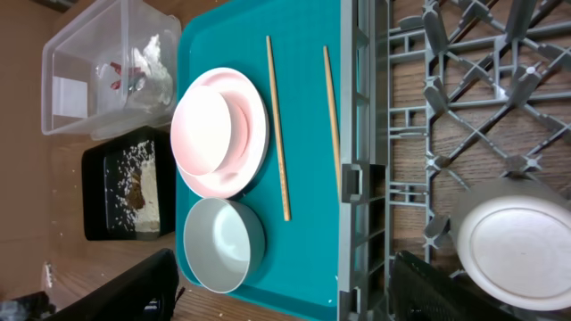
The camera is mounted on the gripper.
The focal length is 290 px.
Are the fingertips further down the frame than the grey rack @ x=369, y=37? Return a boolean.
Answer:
True.
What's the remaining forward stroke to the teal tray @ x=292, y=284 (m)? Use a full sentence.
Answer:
Along the gripper's pointing direction, the teal tray @ x=292, y=284 lies ahead of the fingertips by 0.188 m.
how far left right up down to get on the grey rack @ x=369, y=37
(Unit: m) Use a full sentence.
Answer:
Lining up the fingers on the grey rack @ x=369, y=37 means moving them 0.074 m to the right and 0.064 m up.
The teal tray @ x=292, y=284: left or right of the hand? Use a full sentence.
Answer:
From the hand's current position, the teal tray @ x=292, y=284 is to the right.
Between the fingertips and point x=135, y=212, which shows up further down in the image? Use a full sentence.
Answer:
In the image, the fingertips appear further down.
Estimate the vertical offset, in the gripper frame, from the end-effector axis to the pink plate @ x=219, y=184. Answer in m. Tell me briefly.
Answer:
Move 0.132 m down.
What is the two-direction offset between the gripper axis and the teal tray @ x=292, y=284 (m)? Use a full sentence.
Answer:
The gripper should go 0.010 m to the right and 0.218 m down.
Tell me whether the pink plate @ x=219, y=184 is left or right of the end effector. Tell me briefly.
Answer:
The pink plate @ x=219, y=184 is positioned to the gripper's left.
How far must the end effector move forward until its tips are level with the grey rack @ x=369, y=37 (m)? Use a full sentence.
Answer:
For the fingertips to be even with the grey rack @ x=369, y=37, the arm must advance 0.200 m.
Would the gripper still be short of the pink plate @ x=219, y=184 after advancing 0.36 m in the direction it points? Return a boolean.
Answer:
false
